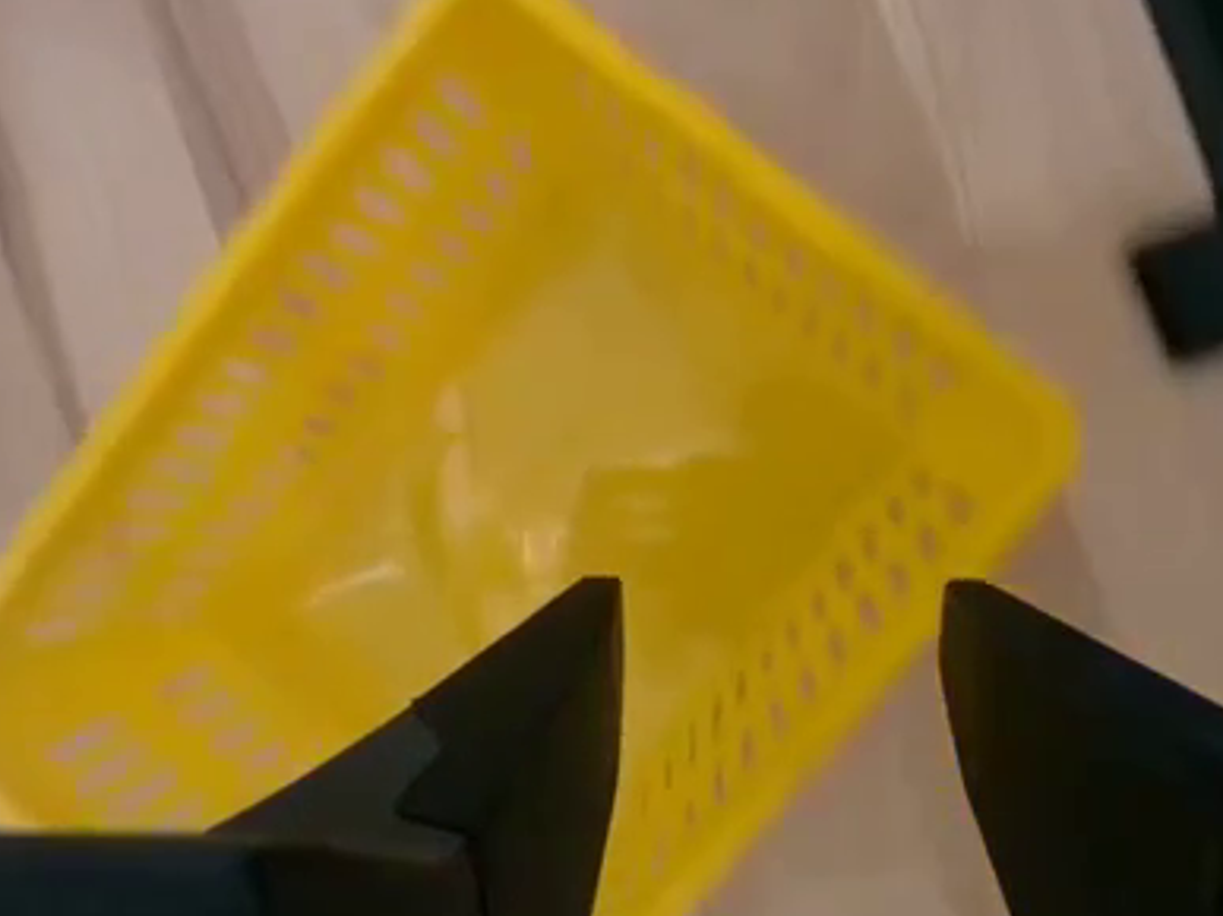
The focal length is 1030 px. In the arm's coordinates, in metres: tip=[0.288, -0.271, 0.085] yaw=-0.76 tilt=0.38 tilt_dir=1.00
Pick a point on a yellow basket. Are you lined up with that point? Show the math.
Yellow basket: pixel (545, 361)
Spot straight below the gripper: (780, 562)
Offset right in the image: about -0.046 m
Offset up in the image: about 0.040 m
Image right, in the arm's axes = (cos(yaw), sin(yaw)) = (cos(-0.76), sin(-0.76)) = (0.725, -0.689)
Image up, in the arm's axes = (-sin(yaw), cos(yaw)) = (0.689, 0.725)
Move = offset right * image right + offset up * image up = -0.046 * (0.725, -0.689) + 0.040 * (0.689, 0.725) = (-0.006, 0.061) m
Target = tip + move = (0.288, -0.271) + (-0.006, 0.061) = (0.282, -0.210) m
Distance to move = sqrt((-0.006)^2 + 0.061^2) = 0.061 m
Lined up (within 0.02 m)? 0.061 >= 0.02, so no
